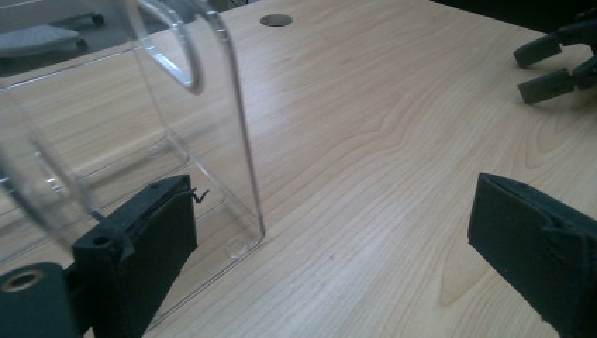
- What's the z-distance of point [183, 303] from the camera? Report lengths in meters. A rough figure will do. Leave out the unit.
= 0.18
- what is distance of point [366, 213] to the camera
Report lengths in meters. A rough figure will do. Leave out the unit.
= 0.22
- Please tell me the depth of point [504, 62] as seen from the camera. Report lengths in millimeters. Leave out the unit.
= 376
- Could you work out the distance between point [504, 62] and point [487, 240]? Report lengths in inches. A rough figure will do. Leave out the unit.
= 15
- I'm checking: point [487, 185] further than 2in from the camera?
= yep
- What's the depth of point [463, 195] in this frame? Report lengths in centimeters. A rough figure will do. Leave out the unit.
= 23
